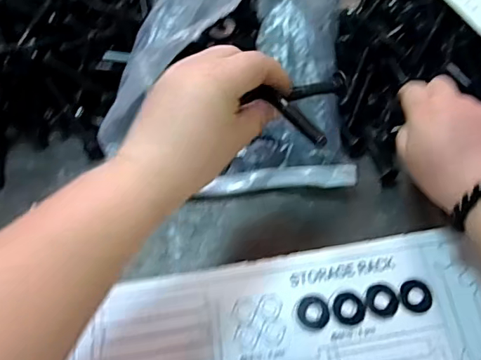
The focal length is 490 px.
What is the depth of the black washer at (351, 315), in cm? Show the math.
Opposite edges: (348, 291), (348, 326)
True size ≈ 2.4 cm
Size in the image = 326 - 291 = 35 px
Depth = focal length × true size / size in the image = 490 × 2.4 / 35 = 33.6 cm
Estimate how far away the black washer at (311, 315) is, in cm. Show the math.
Opposite edges: (313, 295), (313, 330)
True size ≈ 2.5 cm
Size in the image = 330 - 295 = 35 px
Depth = focal length × true size / size in the image = 490 × 2.5 / 35 = 35.0 cm
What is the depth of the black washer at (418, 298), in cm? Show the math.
Opposite edges: (415, 279), (415, 313)
True size ≈ 2.5 cm
Size in the image = 313 - 279 = 34 px
Depth = focal length × true size / size in the image = 490 × 2.5 / 34 = 36.0 cm
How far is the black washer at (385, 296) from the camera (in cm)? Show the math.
Opposite edges: (365, 301), (399, 301)
True size ≈ 2.4 cm
Size in the image = 399 - 365 = 34 px
Depth = focal length × true size / size in the image = 490 × 2.4 / 34 = 34.6 cm
